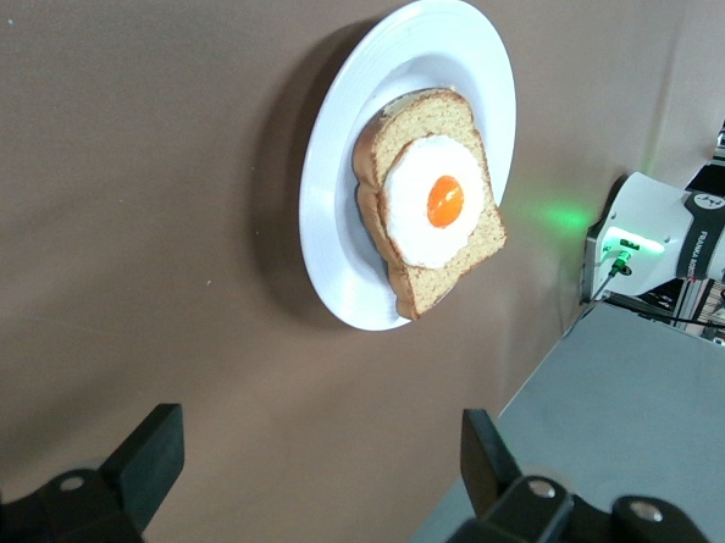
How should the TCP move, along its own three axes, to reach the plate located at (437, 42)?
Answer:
2.4 inches to the right, then 7.0 inches up, then 5.3 inches forward
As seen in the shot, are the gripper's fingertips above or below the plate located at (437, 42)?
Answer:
below
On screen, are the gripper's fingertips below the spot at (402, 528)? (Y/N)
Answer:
N
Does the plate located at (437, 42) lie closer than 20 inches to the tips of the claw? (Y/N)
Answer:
Y
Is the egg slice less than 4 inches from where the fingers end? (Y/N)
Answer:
N
